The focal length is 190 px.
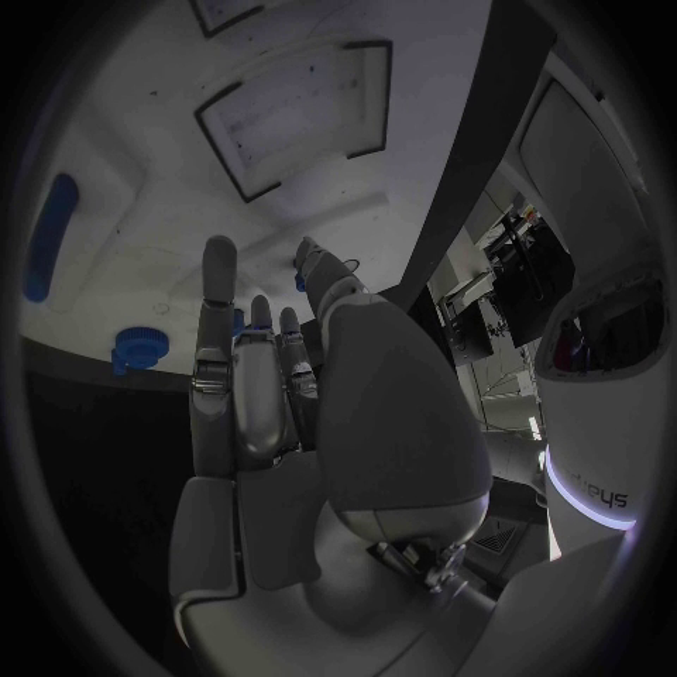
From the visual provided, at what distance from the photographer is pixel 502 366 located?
9.214 ft

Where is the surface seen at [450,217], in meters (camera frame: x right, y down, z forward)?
(0.128, -0.106, 0.170)

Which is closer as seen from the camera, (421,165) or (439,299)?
(421,165)

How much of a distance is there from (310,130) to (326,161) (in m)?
0.015

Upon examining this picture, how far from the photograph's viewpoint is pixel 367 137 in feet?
0.204

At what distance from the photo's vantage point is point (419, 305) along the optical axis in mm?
1359

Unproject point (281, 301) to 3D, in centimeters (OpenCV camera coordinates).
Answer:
(-5.3, -2.9, 18.6)

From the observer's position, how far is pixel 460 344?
4.612ft

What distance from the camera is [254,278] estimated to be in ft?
0.460

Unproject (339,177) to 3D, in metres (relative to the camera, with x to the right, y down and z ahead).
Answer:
(0.003, -0.074, 0.095)

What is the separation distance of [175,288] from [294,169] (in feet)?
0.367

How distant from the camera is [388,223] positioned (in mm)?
144

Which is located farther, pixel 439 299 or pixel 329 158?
pixel 439 299

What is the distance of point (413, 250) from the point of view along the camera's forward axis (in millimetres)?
208

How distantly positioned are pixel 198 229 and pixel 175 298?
0.063 metres

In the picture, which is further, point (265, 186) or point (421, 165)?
point (421, 165)

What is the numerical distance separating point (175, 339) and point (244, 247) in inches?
5.57

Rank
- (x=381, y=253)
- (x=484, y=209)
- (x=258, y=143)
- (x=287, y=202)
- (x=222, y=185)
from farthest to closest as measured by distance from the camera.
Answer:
(x=484, y=209), (x=381, y=253), (x=287, y=202), (x=222, y=185), (x=258, y=143)

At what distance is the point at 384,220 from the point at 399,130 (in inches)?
2.44

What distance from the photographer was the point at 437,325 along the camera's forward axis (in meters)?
1.354

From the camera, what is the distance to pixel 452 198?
0.466 feet

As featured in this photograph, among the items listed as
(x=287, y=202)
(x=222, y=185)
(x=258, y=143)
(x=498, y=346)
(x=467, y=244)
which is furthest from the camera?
(x=498, y=346)

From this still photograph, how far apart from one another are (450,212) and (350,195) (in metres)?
0.129
